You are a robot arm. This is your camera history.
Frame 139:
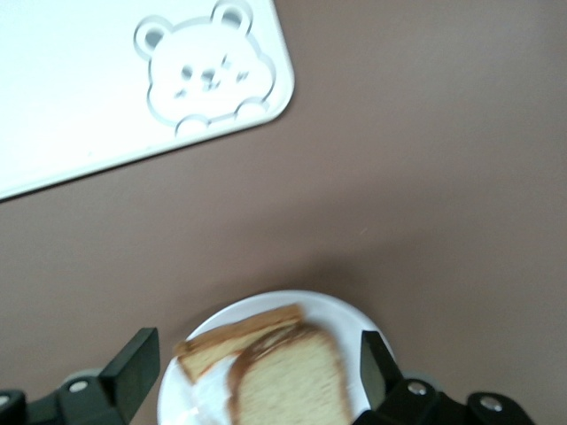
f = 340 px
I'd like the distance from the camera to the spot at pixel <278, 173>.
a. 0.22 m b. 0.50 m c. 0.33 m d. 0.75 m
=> c
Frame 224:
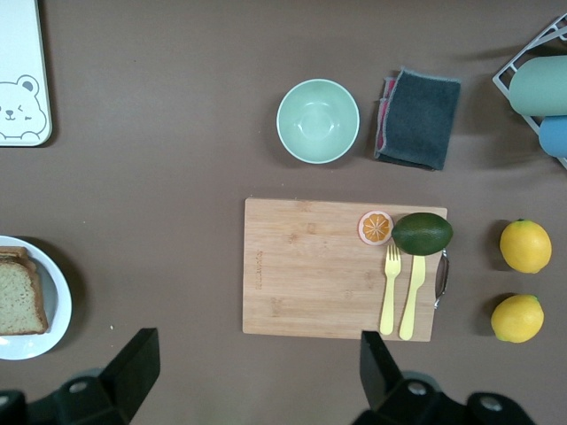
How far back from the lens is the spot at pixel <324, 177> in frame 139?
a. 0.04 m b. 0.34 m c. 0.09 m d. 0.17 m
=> b
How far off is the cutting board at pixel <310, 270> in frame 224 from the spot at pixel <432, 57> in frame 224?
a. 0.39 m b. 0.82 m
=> a
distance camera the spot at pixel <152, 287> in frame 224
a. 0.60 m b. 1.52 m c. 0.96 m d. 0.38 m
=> a
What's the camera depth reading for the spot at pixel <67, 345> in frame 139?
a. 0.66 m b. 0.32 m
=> b
